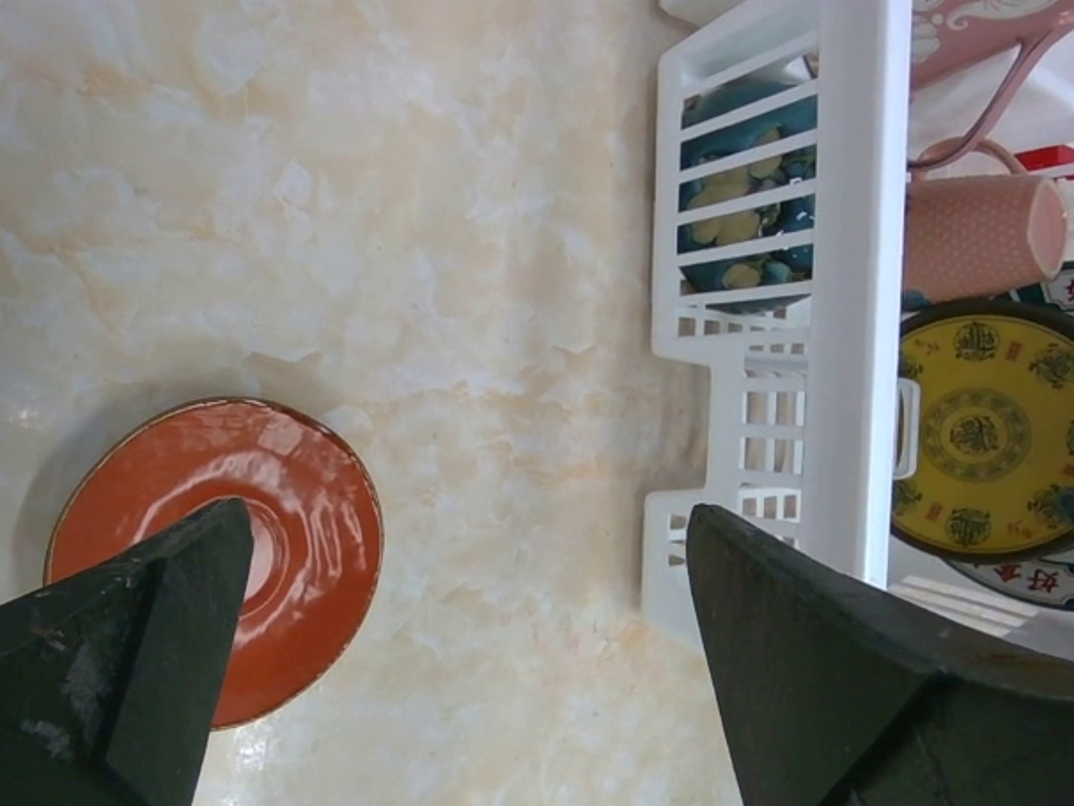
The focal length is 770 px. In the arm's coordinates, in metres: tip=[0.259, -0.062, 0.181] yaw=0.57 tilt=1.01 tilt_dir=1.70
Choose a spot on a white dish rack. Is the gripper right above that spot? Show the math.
White dish rack: at (801, 358)
Going straight down, the gripper lands at: (230, 481)
Error right in the image ≈ 0.209 m
Error up in the image ≈ 0.048 m
Image right, in the arm's axes = (cos(yaw), sin(yaw)) = (cos(0.57), sin(0.57)) = (0.842, 0.540)
Image up, in the arm's axes = (-sin(yaw), cos(yaw)) = (-0.540, 0.842)
Move = error right · image right + error up · image up = 0.209 · (0.842, 0.540) + 0.048 · (-0.540, 0.842) = (0.150, 0.153) m
Goal = tip + move = (0.259, -0.062) + (0.150, 0.153) = (0.409, 0.091) m
Distance to move = √(0.150² + 0.153²) = 0.214 m
Lined up (within 0.02 m)? 0.214 ≥ 0.02, so no
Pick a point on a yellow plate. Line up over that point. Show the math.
Yellow plate: at (1032, 399)
Going straight down, the gripper lands at: (230, 481)
Error right in the image ≈ 0.419 m
Error up in the image ≈ 0.034 m
Image right, in the arm's axes = (cos(yaw), sin(yaw)) = (cos(0.57), sin(0.57)) = (0.842, 0.540)
Image up, in the arm's axes = (-sin(yaw), cos(yaw)) = (-0.540, 0.842)
Move = error right · image right + error up · image up = 0.419 · (0.842, 0.540) + 0.034 · (-0.540, 0.842) = (0.334, 0.255) m
Goal = tip + move = (0.259, -0.062) + (0.334, 0.255) = (0.593, 0.193) m
Distance to move = √(0.334² + 0.255²) = 0.420 m
Lined up before the move (within 0.02 m)? 0.420 ≥ 0.02, so no
